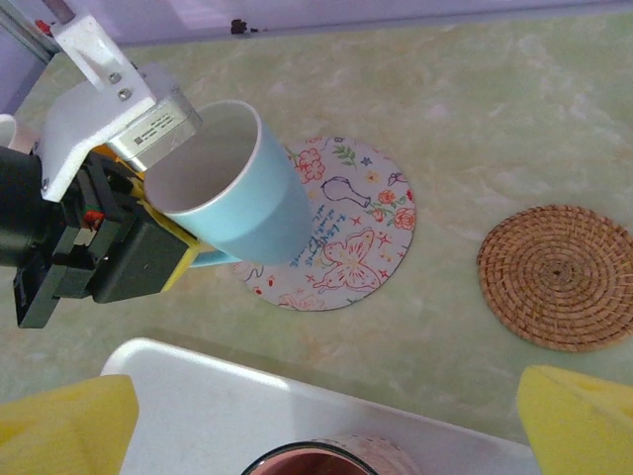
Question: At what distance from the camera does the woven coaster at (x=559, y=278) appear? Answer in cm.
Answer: about 27 centimeters

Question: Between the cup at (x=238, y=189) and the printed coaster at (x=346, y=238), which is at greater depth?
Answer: the printed coaster

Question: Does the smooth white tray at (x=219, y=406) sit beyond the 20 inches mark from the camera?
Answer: no

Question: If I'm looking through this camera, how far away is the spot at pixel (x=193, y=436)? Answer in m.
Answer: about 0.30 meters

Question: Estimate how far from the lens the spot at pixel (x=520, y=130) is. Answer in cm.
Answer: about 33 centimeters

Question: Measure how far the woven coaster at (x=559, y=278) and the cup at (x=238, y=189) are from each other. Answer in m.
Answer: about 0.23 meters

